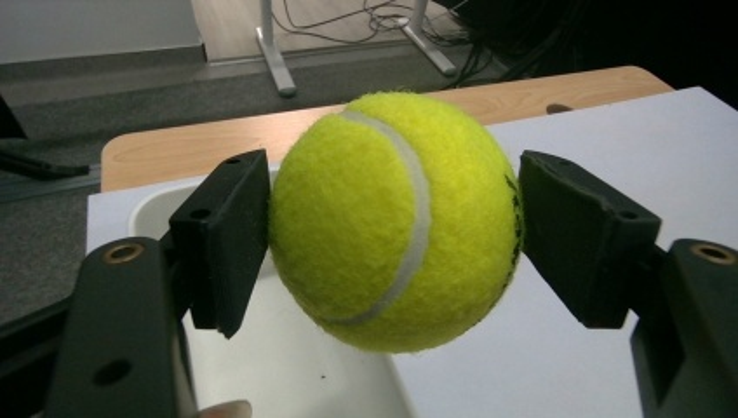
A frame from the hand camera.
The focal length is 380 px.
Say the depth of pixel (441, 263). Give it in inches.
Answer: The depth is 3.2 in.
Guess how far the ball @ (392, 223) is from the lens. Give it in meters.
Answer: Its depth is about 0.080 m.
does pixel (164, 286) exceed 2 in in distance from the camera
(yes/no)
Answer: Yes.
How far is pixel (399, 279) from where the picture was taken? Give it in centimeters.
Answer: About 8.2 cm from the camera.
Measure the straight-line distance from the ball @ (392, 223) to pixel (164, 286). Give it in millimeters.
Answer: It's about 44 mm.
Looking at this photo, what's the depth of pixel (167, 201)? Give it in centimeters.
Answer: About 20.8 cm.
